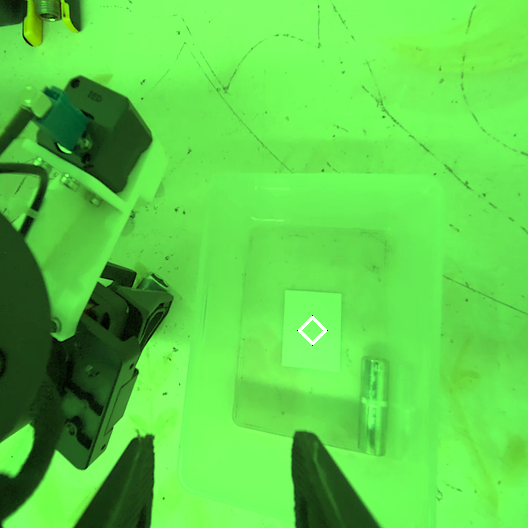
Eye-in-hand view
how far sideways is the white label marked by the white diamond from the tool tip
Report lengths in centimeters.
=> 5.8 right
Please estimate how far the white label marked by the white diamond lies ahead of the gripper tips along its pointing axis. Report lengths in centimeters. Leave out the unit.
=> 12.2
